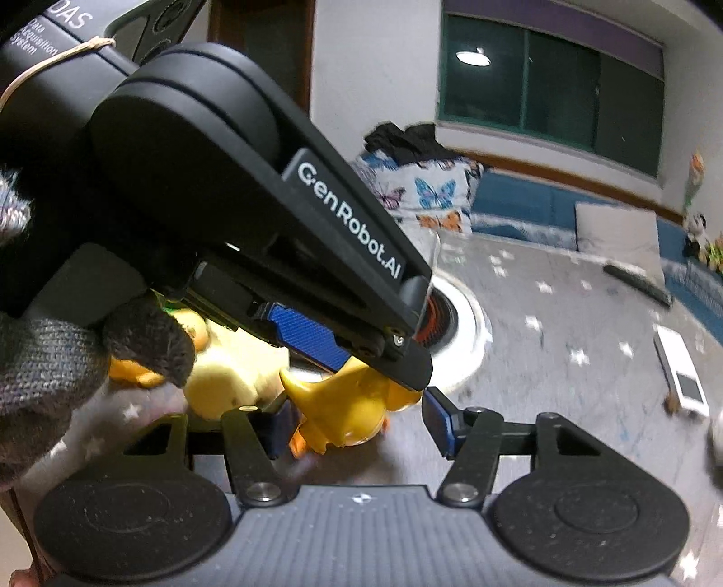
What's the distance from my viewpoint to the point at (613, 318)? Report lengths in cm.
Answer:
35.9 cm
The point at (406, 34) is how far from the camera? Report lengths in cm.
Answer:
151.0 cm
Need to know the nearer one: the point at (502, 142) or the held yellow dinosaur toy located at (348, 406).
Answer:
The held yellow dinosaur toy located at (348, 406)
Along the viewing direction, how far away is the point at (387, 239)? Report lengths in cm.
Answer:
7.5 cm
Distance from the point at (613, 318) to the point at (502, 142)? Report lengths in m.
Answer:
2.257 m
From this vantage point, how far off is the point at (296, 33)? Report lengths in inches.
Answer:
69.1 in
